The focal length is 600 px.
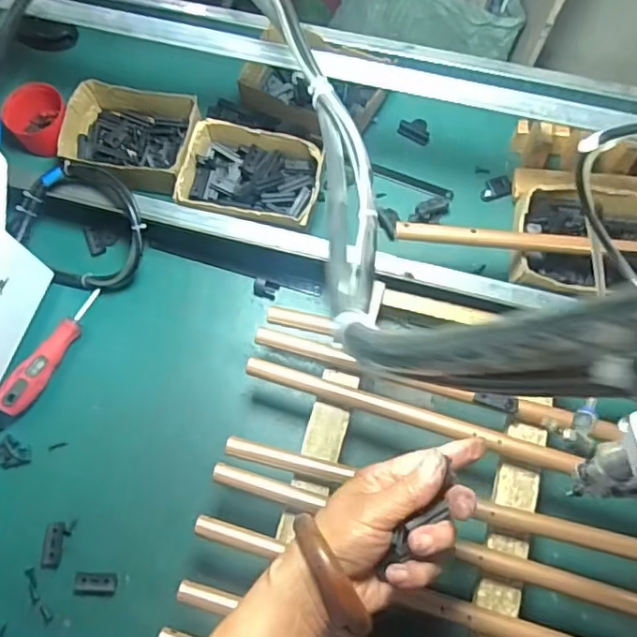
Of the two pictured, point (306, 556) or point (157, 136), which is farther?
point (157, 136)

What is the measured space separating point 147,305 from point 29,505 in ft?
0.710

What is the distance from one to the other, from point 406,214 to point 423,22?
1.404ft

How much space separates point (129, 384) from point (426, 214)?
351 millimetres

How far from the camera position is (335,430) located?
0.527 m

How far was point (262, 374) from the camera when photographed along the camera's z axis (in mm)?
537

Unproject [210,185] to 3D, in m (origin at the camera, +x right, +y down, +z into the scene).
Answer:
(-0.113, -0.139, 0.620)

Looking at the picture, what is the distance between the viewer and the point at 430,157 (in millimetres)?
661

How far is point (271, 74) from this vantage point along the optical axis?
26.23 inches

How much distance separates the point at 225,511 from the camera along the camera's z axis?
1.852 feet

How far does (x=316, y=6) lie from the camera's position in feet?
5.665

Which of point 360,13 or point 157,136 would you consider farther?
point 360,13

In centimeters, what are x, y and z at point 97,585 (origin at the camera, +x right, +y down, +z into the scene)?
(-19.5, 23.4, 54.0)

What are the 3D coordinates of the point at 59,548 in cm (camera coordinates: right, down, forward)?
(-23.4, 20.7, 54.8)

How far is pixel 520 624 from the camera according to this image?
18.59 inches

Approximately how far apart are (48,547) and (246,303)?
28.6 centimetres

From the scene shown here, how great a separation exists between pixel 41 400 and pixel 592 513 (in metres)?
0.528

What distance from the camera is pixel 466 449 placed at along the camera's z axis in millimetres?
418

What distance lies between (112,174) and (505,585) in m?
0.498

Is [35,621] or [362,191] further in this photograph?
[35,621]

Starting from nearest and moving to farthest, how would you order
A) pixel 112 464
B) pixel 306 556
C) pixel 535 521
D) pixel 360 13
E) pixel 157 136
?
pixel 306 556
pixel 535 521
pixel 112 464
pixel 157 136
pixel 360 13

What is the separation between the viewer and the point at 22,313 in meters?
0.580

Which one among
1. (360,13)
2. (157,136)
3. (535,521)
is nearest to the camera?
(535,521)
